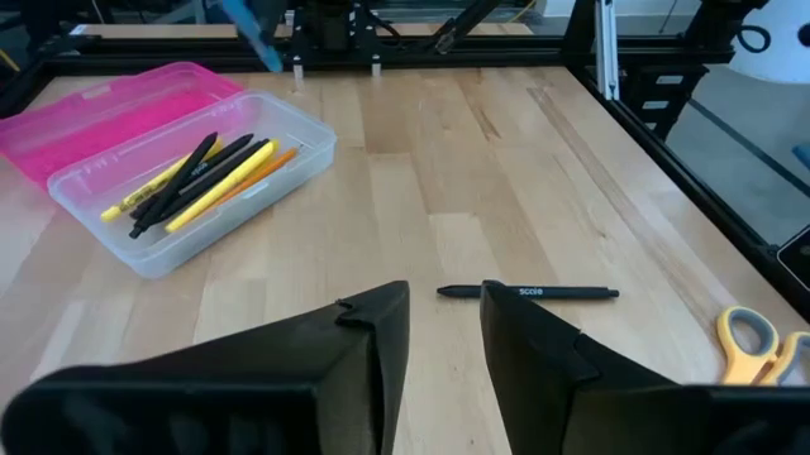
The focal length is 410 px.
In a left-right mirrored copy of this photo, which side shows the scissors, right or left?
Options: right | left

left

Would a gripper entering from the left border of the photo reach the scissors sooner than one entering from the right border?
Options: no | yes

no

